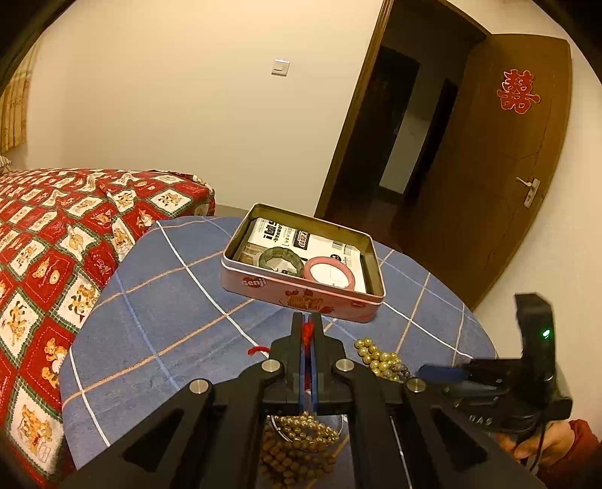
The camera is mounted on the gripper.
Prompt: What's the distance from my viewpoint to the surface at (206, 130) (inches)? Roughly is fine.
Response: 45 in

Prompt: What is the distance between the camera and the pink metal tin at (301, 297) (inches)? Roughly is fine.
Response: 10 in

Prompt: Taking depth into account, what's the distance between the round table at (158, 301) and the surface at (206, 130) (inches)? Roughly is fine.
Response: 52 in

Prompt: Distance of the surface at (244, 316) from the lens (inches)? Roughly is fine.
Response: 10 in

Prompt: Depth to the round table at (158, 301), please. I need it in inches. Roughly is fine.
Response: 9 in

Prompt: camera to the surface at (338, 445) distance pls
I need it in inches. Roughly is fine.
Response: 6 in

